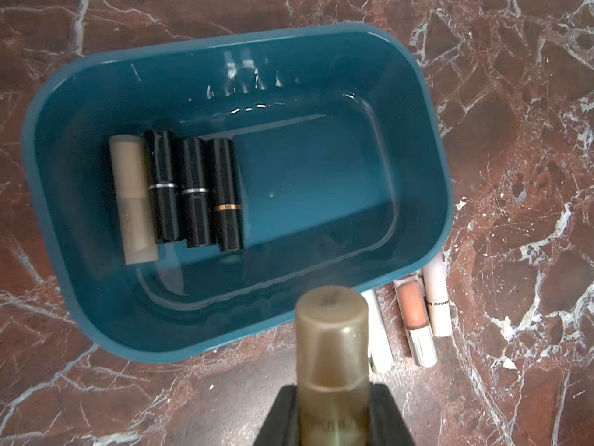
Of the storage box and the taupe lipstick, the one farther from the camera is the storage box.
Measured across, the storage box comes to 17.0 cm.
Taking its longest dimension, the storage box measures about 24.8 cm.
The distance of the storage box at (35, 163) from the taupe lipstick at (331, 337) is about 18.7 cm.
